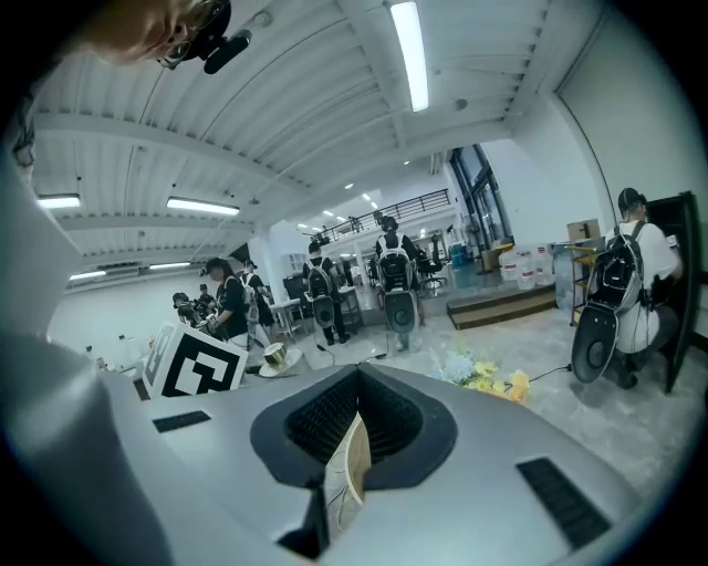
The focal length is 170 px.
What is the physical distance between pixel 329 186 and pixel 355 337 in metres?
2.647

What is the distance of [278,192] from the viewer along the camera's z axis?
8.716 feet

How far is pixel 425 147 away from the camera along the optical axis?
6.837 ft

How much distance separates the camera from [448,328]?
1958 millimetres

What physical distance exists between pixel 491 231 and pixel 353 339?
16.741 feet

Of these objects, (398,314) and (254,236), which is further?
(254,236)

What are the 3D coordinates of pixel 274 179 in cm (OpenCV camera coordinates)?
(-116.1, -148.2, 206.4)

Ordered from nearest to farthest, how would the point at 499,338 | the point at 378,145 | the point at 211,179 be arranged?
the point at 499,338 → the point at 211,179 → the point at 378,145

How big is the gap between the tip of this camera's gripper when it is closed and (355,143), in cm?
278.7

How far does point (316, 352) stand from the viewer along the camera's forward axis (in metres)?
2.300

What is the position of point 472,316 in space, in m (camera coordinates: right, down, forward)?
(1.488, 0.441, 1.842)

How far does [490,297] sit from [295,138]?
333.0 cm

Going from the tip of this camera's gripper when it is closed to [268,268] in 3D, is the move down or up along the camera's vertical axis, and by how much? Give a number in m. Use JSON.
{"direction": "up", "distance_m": 0.370}

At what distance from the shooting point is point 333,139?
6.027ft

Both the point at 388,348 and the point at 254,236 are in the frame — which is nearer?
the point at 388,348

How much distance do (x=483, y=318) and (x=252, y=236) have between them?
4.916 metres

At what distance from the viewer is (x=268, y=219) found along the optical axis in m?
3.354

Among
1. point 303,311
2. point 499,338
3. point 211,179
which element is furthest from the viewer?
point 303,311

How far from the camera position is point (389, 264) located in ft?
5.155

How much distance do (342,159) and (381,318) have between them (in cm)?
271.8

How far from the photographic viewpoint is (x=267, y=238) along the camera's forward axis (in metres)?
3.594

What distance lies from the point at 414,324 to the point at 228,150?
2.895 metres

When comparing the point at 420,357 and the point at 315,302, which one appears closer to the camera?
the point at 420,357

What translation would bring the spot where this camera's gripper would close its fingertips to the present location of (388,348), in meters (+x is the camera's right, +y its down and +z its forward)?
(0.414, 0.759, 1.821)

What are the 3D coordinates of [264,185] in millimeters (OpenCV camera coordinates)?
(-1386, -1489, 2179)

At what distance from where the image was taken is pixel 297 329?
3222 mm

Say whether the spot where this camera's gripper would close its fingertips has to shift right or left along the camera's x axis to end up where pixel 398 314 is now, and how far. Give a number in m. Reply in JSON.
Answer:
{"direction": "right", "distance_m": 0.450}
